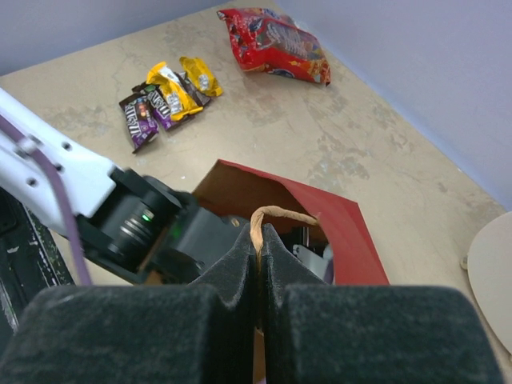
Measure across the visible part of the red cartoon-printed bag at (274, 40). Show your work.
Real size: about 12.1 cm
Opposite edges: (269, 73), (279, 15)
Apparent size = sqrt((279 - 269)^2 + (73 - 15)^2) = 59 px
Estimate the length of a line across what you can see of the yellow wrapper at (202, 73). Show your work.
Real size: about 4.1 cm
Opposite edges: (192, 81), (209, 70)
Apparent size = sqrt((209 - 192)^2 + (81 - 70)^2) = 20 px
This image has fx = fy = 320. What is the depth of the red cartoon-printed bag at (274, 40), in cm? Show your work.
Depth = focal length * real size / apparent size = 320 * 12.1 / 59 = 65.6 cm
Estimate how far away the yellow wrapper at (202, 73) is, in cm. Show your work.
Depth = focal length * real size / apparent size = 320 * 4.1 / 20 = 65.6 cm
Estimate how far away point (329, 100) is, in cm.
68.9
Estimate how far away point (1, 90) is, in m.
0.202
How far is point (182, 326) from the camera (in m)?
0.032
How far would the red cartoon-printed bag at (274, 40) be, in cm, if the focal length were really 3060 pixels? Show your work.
Depth = focal length * real size / apparent size = 3060 * 12.1 / 59 = 627.6 cm
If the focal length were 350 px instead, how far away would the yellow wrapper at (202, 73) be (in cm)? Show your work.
Depth = focal length * real size / apparent size = 350 * 4.1 / 20 = 71.7 cm
